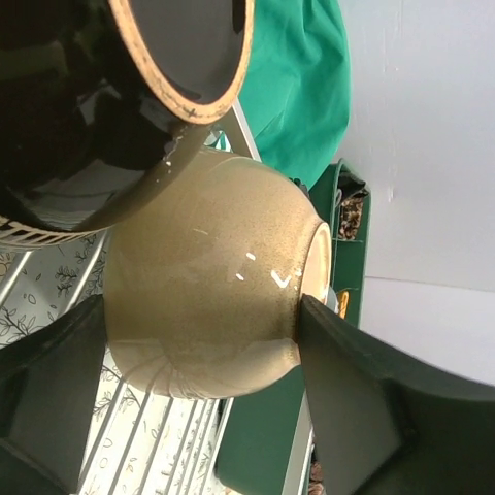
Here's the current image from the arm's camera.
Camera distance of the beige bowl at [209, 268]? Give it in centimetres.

12.2 centimetres

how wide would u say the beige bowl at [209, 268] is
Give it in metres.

0.062 metres

